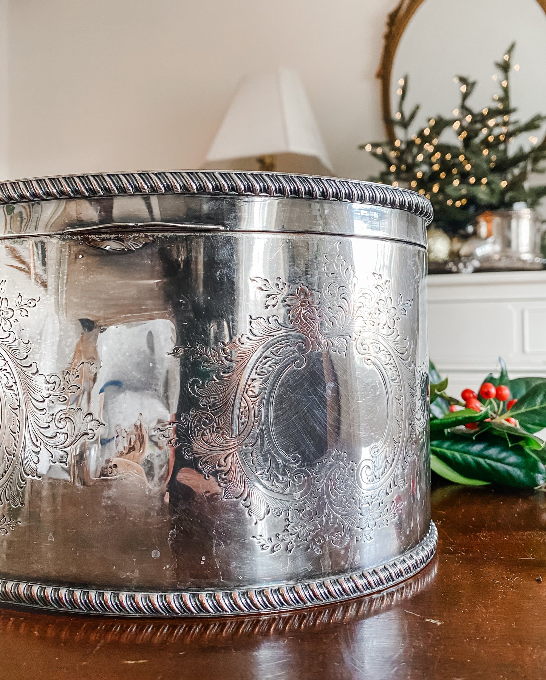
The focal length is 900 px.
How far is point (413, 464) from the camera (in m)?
0.669
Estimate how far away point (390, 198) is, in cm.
64.8
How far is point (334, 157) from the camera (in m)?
2.805
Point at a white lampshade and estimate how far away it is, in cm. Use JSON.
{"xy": [269, 126], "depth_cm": 240.5}
